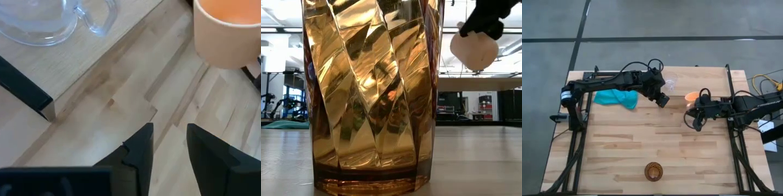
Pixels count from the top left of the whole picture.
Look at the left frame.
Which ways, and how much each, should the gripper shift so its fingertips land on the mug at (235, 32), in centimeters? 5.8 to the right, then 5.8 up, then 6.3 forward
